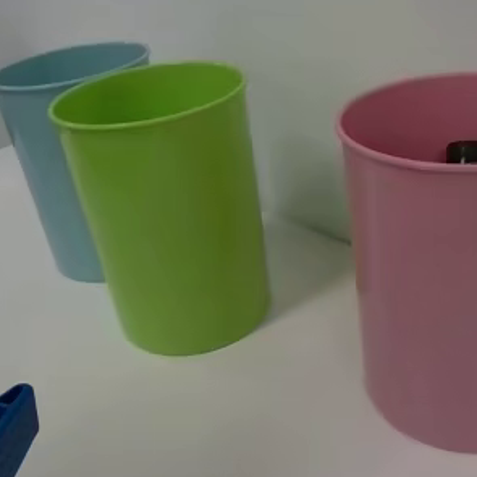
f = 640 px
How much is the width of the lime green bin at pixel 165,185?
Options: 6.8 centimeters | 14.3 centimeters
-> 14.3 centimeters
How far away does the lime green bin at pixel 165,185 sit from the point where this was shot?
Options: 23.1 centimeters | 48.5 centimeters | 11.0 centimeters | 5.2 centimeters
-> 48.5 centimeters
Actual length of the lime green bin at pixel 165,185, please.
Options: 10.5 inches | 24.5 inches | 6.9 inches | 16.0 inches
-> 10.5 inches
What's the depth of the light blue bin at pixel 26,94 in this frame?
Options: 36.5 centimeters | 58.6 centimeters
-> 58.6 centimeters
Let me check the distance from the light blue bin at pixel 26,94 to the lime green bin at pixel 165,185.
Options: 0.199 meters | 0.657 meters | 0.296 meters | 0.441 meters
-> 0.199 meters
